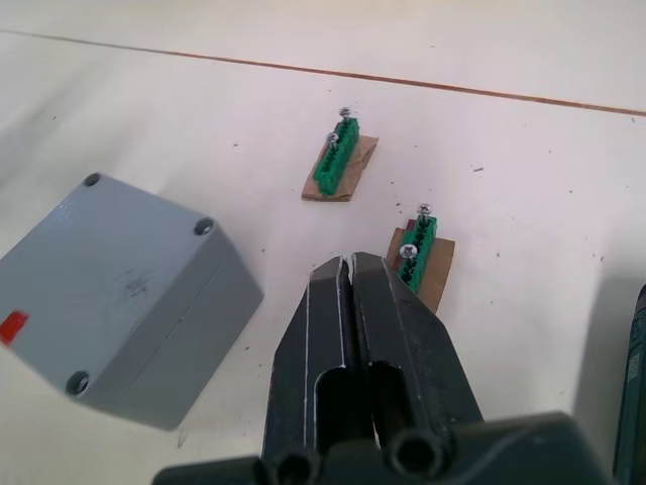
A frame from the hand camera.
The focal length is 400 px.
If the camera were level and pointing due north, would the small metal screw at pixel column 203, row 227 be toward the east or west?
west
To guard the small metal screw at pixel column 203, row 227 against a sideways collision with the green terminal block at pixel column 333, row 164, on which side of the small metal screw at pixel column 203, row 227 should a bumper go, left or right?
right
